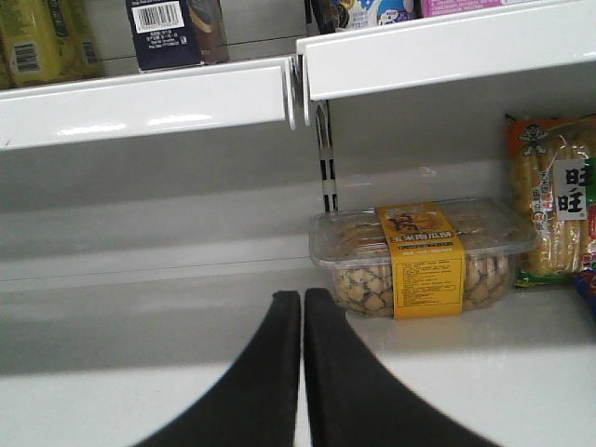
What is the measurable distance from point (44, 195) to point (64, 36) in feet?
0.875

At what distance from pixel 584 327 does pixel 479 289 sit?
0.104 meters

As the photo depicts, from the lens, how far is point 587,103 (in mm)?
554

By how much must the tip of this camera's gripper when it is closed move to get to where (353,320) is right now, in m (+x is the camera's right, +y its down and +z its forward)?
(0.062, 0.098, 0.405)

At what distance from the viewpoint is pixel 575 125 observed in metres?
0.534

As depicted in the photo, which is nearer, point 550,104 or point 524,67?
point 524,67

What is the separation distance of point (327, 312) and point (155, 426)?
0.387 meters

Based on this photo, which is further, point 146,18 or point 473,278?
point 473,278

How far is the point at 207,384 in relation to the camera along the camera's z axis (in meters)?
0.462

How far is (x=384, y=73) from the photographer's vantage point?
21.8 cm

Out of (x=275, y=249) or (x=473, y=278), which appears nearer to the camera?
(x=473, y=278)

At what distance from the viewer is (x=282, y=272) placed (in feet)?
2.188

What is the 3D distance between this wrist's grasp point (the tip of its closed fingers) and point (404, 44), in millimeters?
152

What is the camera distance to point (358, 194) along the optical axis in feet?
2.043

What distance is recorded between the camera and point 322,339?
0.089 m

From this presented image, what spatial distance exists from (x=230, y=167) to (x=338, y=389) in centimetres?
56.8

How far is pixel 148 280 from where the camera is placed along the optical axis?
0.697 metres

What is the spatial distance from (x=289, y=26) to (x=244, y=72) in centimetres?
35.5

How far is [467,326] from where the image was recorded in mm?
487

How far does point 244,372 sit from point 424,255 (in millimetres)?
413

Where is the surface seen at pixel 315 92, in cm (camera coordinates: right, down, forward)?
(0.8, -5.7, 22.3)

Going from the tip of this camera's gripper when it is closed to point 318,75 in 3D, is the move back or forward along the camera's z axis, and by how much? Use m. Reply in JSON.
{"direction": "forward", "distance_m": 0.102}

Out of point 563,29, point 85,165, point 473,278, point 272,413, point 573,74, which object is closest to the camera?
point 272,413

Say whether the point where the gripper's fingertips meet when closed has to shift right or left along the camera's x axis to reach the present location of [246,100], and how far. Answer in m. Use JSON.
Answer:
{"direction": "left", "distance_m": 0.028}

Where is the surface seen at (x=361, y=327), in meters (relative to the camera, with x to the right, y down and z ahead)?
(0.070, 0.132, 0.512)

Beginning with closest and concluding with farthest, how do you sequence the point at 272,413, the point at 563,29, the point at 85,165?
the point at 272,413 → the point at 563,29 → the point at 85,165

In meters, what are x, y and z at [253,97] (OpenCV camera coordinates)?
(-0.024, -0.058, 0.238)
